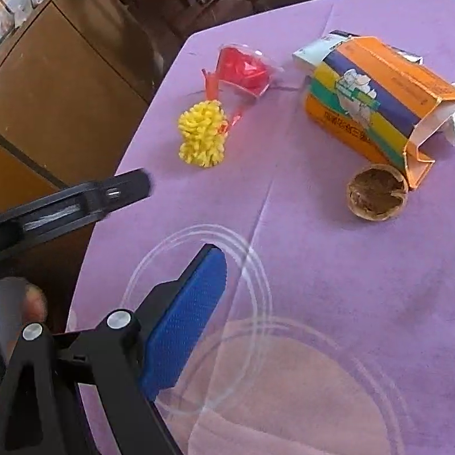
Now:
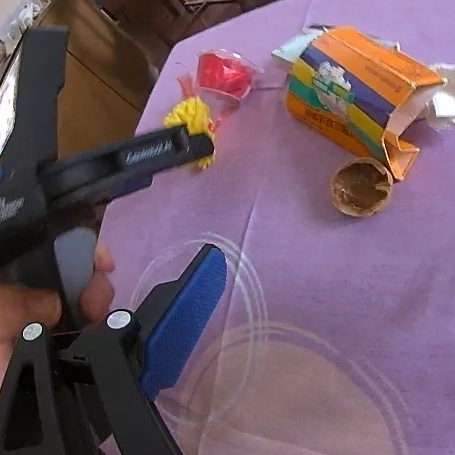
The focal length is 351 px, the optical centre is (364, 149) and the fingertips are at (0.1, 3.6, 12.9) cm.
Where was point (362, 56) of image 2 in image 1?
[388, 66]
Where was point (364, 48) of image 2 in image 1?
[390, 59]
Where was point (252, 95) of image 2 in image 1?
[269, 94]
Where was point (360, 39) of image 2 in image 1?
[384, 49]
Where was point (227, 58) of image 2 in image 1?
[248, 55]
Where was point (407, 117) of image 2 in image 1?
[429, 130]
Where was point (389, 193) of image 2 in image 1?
[404, 200]
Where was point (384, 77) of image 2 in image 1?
[410, 89]
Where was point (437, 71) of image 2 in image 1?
out of view
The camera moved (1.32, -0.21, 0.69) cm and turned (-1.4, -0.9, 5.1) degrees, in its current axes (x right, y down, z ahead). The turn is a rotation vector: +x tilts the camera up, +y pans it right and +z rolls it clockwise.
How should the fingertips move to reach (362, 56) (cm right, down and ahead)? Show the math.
In image 1: (388, 66)
Lens distortion: small
Corrected for the turn = (388, 66) rotated by (1.4, 0.9, -5.1) degrees = (386, 55)
Parallax in x = 386 - 362 = 24 px
Pixels from centre = 386 - 364 = 22 px
Depth = (focal length × move right - pixels from centre × move ahead) / parallax = (351 × 1.32 - 22 × 0.69) / 24 = (463.32 - 15.18) / 24 = 448.14 / 24 = 18.7 cm
Right of the camera = (x - centre x) × depth / focal length = (362 - 364) × 18.7 / 351 = -0.1 cm
Down from the camera = (y - centre y) × depth / focal length = (56 - 149) × 18.7 / 351 = -5.0 cm
Offset = (right, down, depth) - fingertips = (-0.1, -5.0, 18.7) - (0.1, 3.6, 12.9) = (-0.2, -8.6, 5.8) cm
Would closing now pinch that exact spot? no
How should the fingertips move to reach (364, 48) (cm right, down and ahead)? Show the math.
In image 1: (390, 59)
Lens distortion: small
Corrected for the turn = (390, 59) rotated by (1.4, 0.9, -5.1) degrees = (387, 47)
Parallax in x = 387 - 364 = 23 px
Pixels from centre = 387 - 364 = 23 px
Depth = (focal length × move right - pixels from centre × move ahead) / parallax = (351 × 1.32 - 23 × 0.69) / 23 = (463.32 - 15.87) / 23 = 447.45 / 23 = 19.5 cm
Right of the camera = (x - centre x) × depth / focal length = (364 - 364) × 19.5 / 351 = 0.0 cm
Down from the camera = (y - centre y) × depth / focal length = (48 - 149) × 19.5 / 351 = -5.6 cm
Offset = (right, down, depth) - fingertips = (0.0, -5.6, 19.5) - (0.1, 3.6, 12.9) = (-0.1, -9.2, 6.6) cm
Would closing now pinch that exact spot? no
